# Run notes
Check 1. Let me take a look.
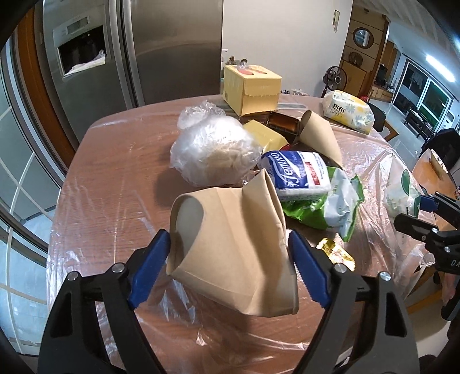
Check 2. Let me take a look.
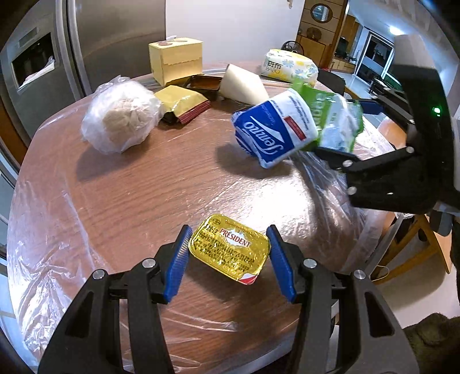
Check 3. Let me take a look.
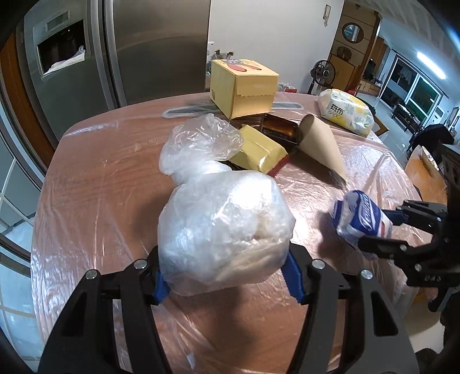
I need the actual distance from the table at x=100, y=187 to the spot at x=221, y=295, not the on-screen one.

Approximately 16.8 centimeters.

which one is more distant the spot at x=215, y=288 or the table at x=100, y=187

The table at x=100, y=187, I'd say.

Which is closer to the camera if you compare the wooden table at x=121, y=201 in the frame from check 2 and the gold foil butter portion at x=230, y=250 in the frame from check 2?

The nearer one is the gold foil butter portion.

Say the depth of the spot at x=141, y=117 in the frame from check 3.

Roughly 23.9 centimeters from the viewpoint.

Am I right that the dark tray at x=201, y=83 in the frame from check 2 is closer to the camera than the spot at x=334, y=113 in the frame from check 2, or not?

no

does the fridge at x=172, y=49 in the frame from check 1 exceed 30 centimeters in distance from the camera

yes

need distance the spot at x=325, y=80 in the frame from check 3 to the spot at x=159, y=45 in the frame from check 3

It's about 203.6 centimeters.

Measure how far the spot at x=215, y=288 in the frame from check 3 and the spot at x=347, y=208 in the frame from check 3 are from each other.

Looks like 14.7 centimeters.

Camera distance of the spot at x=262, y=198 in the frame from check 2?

About 14.9 centimeters.

